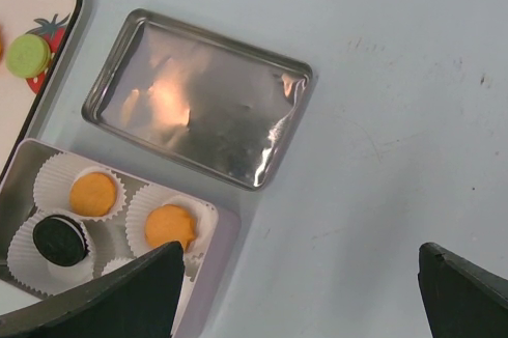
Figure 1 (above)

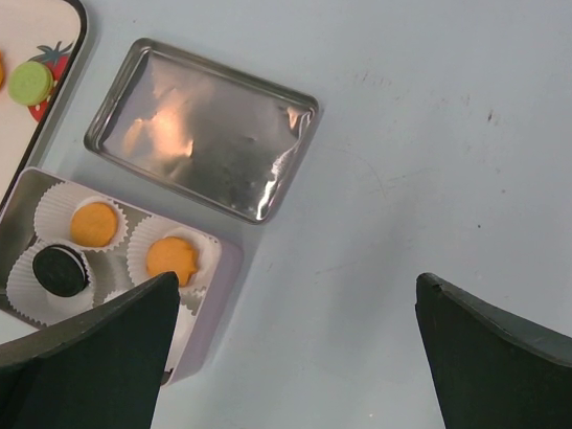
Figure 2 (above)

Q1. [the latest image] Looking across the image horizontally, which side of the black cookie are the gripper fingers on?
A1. right

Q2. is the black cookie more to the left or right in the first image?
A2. left

